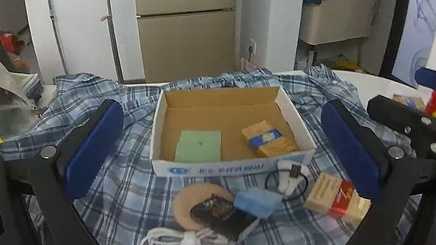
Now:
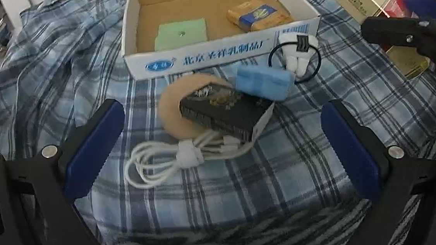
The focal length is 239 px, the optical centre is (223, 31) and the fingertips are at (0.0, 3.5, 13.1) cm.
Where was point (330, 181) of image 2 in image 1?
out of view
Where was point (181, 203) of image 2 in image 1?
out of view
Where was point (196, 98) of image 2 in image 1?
[203, 208]
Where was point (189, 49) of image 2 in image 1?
[204, 164]
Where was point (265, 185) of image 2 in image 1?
out of view
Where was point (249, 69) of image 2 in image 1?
[246, 194]
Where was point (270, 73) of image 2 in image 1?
[261, 198]
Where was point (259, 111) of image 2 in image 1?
[246, 224]
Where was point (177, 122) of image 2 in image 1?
[186, 220]
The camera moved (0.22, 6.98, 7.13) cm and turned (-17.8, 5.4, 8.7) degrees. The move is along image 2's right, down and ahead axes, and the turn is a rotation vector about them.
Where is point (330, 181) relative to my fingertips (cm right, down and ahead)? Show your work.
Match in image 1: out of view, so can't triangulate
Depth ~ 15.0 cm
Right of the camera ~ 8.6 cm
Down from the camera ~ 12.0 cm
Offset = (right, down, depth) - fingertips = (8.6, 12.0, 15.0) - (0.0, 3.5, 13.1) = (8.6, 8.5, 1.9) cm
Would the fingertips close on that exact spot? no
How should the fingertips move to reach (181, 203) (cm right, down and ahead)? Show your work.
Match in image 1: out of view, so can't triangulate
Depth ~ 15.4 cm
Right of the camera ~ -3.3 cm
Down from the camera ~ 13.8 cm
Offset = (right, down, depth) - fingertips = (-3.3, 13.8, 15.4) - (0.0, 3.5, 13.1) = (-3.3, 10.3, 2.3) cm
Would the fingertips close on that exact spot? no
